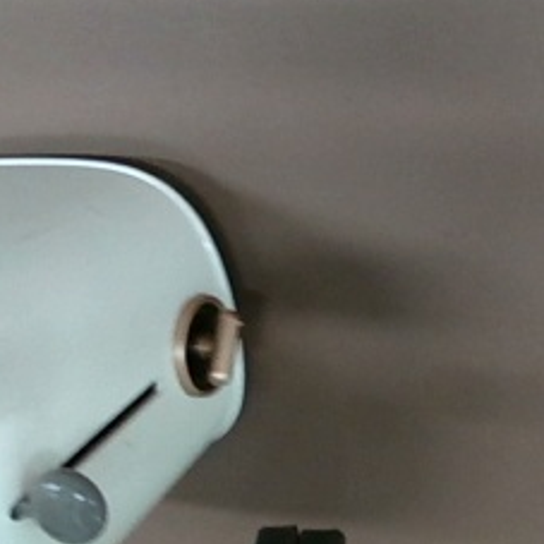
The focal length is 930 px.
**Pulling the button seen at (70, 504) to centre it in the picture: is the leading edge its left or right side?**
Right

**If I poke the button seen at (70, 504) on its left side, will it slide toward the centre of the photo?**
Yes

